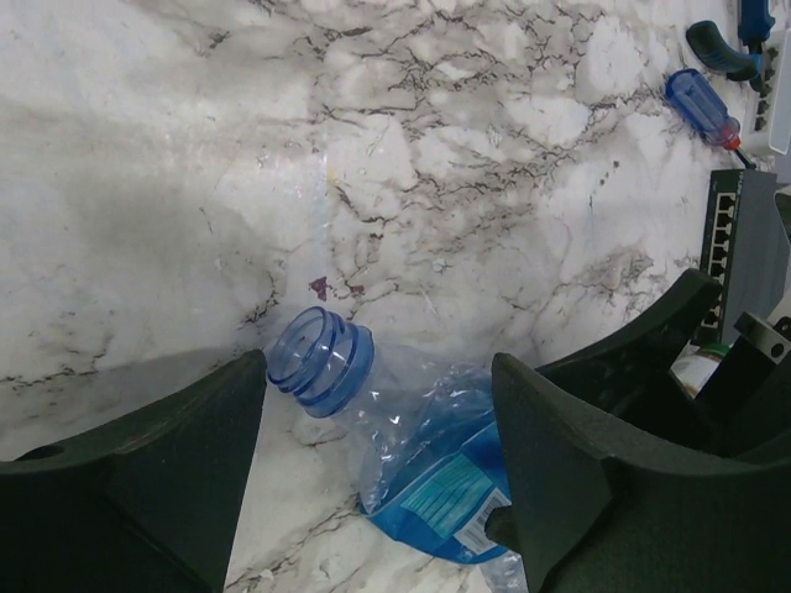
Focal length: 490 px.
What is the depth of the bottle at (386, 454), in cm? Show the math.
Actual size ≈ 7.2 cm
Endpoints: (364, 514), (424, 354)
Size in the image = √((424 - 364)² + (514 - 354)²) = 171 px
Depth = focal length · actual size / size in the image = 490 · 7.2 / 171 = 20.6 cm
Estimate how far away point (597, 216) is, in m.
0.30
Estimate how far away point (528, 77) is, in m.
0.24
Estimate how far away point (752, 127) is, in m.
0.45
